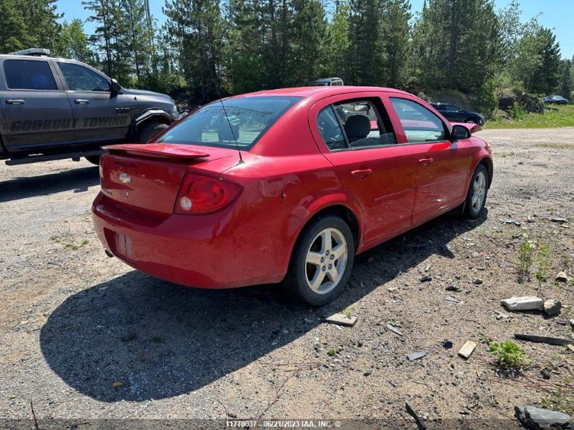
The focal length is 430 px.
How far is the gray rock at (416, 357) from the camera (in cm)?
273.8
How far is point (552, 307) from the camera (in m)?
3.246
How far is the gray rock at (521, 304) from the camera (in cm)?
330.9
